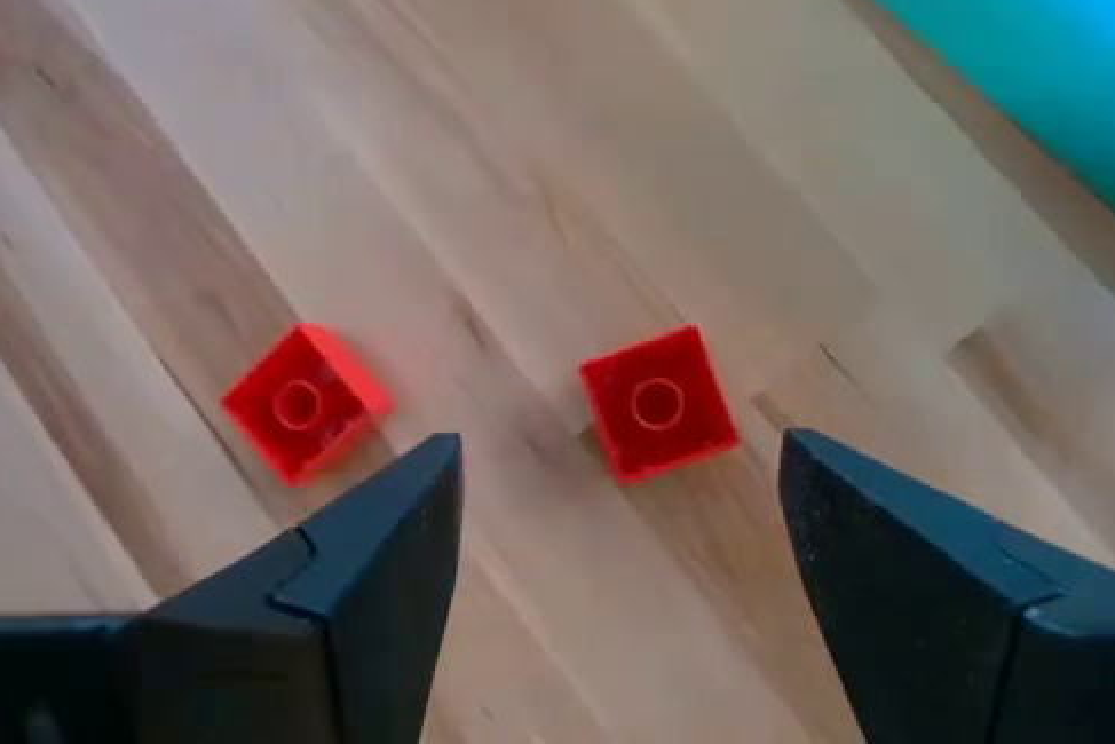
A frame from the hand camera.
Estimate how far from the lens the red block at pixel column 665, row 422 is.
A: 0.039 m
B: 0.086 m
C: 0.188 m
D: 0.018 m
Answer:
C
Determine whether the red block at pixel column 665, row 422 is wider than 0.053 m.
A: No
B: Yes
Answer:
A
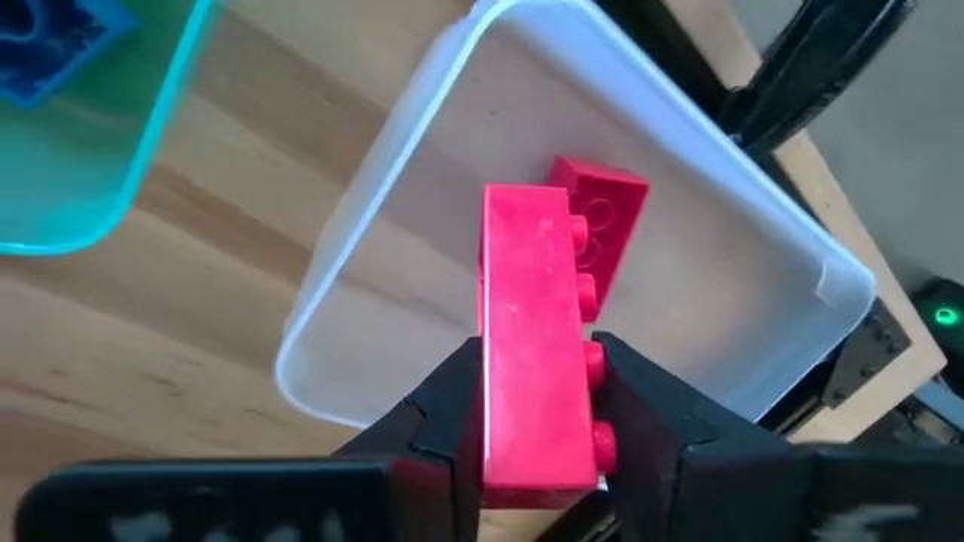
Estimate how far from the lens the teal bin at pixel column 79, row 142 is.
A: 0.145 m
B: 0.071 m
Answer:
A
